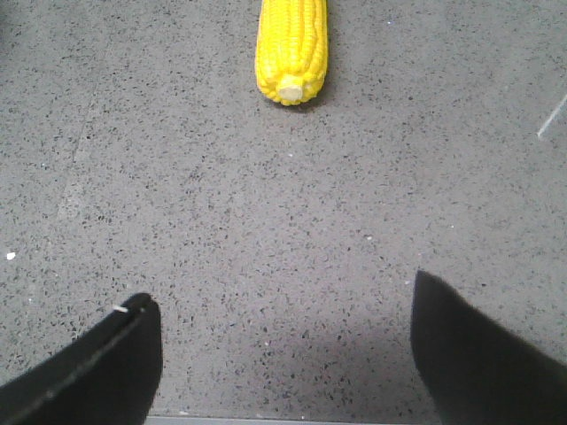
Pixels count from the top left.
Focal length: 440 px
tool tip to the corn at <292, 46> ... 22.0 centimeters.
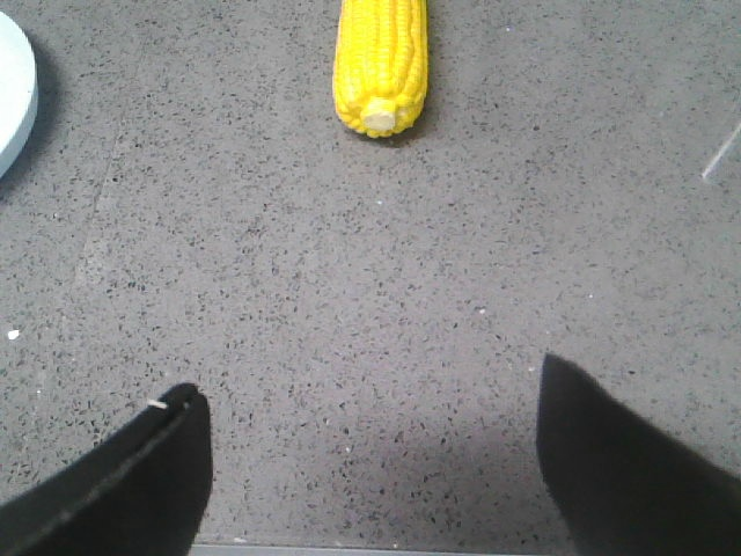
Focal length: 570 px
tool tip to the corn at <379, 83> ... 21.0 centimeters.
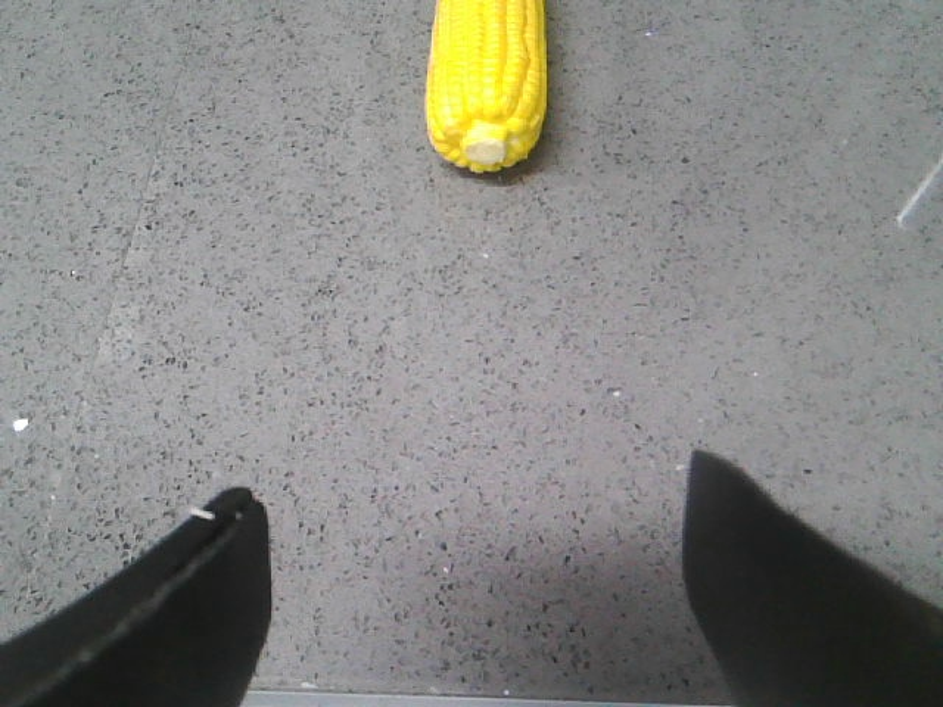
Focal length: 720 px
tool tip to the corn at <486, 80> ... 21.8 centimeters.
